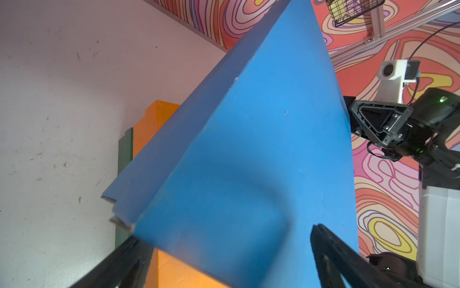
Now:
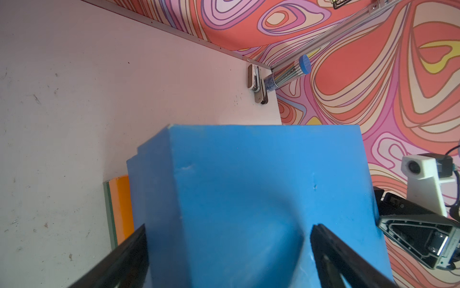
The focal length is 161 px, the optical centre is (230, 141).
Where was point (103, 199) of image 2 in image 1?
[116, 156]
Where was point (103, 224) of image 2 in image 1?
[112, 178]
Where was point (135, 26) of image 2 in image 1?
[165, 20]
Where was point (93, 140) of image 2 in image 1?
[117, 103]
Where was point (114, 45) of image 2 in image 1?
[147, 30]
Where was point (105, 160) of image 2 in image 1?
[123, 122]
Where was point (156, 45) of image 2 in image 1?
[180, 38]
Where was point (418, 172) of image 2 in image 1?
moved
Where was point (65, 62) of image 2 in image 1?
[105, 34]
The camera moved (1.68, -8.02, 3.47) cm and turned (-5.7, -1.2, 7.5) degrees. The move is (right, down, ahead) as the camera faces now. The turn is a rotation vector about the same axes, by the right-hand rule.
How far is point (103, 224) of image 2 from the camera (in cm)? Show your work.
Same point in image 1: (112, 178)
Lens distortion: small, but non-square pixels can throw off triangulation
Estimated depth ~ 30.7 cm
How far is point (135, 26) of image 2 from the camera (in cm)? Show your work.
Same point in image 1: (165, 20)
Lens distortion: small, but non-square pixels can throw off triangulation
Estimated depth ~ 40.9 cm
